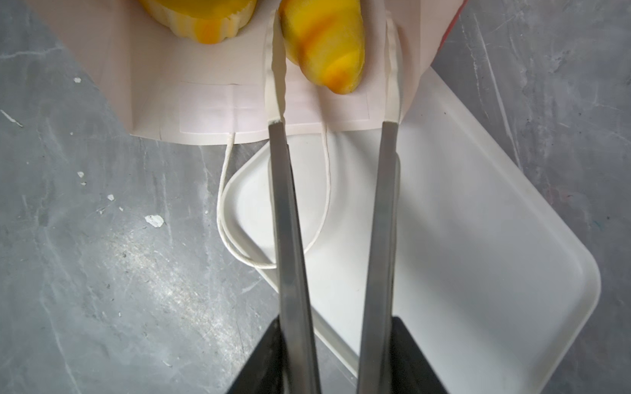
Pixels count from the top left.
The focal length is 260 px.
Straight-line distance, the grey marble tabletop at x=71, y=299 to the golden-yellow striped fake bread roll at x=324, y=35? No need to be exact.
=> 10 inches
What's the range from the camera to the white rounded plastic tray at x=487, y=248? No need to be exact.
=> 9 inches
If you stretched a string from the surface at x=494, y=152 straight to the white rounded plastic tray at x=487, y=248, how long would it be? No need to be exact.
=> 3 inches
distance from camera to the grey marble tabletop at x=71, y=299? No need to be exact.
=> 8 inches
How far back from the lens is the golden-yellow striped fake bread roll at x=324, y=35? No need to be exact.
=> 6 inches
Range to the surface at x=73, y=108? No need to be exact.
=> 8 inches
